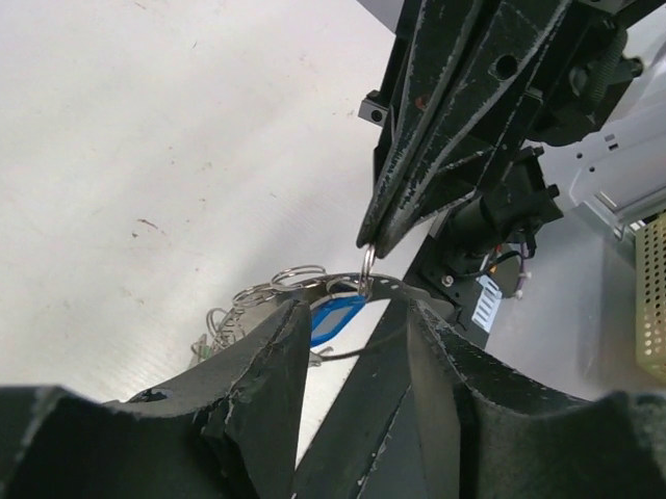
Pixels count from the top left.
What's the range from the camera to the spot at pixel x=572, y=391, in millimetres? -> 545 millimetres
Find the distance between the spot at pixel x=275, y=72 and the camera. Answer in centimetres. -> 55.2 centimetres
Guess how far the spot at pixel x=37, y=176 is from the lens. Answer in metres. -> 0.391 metres
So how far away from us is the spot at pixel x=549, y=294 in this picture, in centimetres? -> 59.7 centimetres
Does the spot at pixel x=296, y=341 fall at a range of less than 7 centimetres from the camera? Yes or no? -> no
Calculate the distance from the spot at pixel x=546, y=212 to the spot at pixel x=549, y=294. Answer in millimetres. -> 186 millimetres
